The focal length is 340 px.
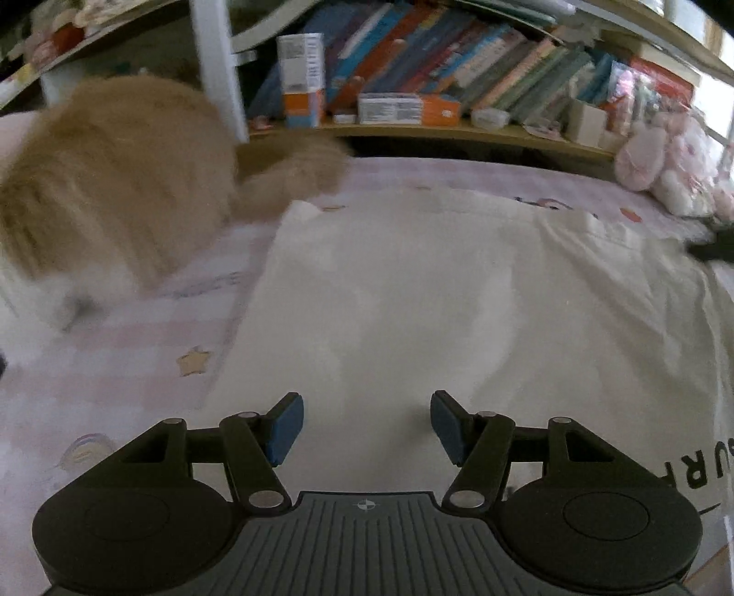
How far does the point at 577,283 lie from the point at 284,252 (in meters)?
0.244

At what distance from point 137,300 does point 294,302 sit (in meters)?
0.147

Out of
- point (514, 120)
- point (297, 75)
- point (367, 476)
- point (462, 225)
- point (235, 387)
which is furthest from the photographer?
point (514, 120)

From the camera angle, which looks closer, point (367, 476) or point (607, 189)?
point (367, 476)

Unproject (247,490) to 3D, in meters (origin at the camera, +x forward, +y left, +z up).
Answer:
(0.061, 0.025, -0.035)

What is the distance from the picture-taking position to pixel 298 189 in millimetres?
335

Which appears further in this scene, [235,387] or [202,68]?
[202,68]

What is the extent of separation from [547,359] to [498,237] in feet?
0.389

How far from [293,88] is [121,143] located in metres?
0.245

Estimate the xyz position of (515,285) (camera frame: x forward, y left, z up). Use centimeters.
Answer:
(24.6, -11.3, 2.4)

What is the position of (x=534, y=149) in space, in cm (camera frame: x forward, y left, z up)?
(45.5, -26.6, 26.9)

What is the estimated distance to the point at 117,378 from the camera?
19.4 cm

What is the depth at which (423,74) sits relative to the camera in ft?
1.318

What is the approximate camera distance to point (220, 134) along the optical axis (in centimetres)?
28.1

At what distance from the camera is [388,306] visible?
0.759 feet

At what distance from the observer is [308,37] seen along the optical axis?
31.5 centimetres

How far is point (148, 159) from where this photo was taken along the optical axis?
0.720 feet

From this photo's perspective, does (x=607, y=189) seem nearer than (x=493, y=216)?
No

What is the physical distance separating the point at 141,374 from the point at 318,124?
0.384 m

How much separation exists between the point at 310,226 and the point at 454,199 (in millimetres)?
136

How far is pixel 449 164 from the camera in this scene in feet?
1.330

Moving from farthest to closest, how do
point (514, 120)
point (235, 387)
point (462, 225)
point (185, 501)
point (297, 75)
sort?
point (514, 120)
point (297, 75)
point (462, 225)
point (235, 387)
point (185, 501)

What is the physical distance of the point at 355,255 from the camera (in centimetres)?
27.1
